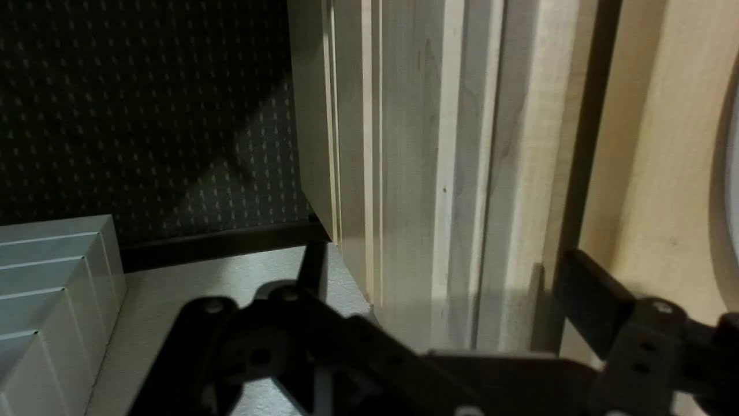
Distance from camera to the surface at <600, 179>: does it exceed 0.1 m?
Yep
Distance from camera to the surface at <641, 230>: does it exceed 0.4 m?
Nope
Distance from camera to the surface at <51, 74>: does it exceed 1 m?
Nope
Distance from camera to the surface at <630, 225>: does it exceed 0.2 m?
Nope
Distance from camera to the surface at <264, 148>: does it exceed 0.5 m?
Yep
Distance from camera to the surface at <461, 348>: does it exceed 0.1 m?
Yep
